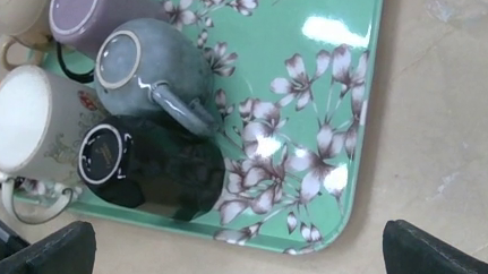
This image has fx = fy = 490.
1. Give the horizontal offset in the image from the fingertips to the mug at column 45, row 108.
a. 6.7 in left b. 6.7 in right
a
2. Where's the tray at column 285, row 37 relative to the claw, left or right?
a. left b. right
b
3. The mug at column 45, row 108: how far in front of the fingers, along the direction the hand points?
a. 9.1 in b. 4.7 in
a
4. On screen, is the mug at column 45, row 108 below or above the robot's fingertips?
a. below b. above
b
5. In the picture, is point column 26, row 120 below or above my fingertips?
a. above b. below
a
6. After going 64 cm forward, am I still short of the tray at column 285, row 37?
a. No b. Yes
a
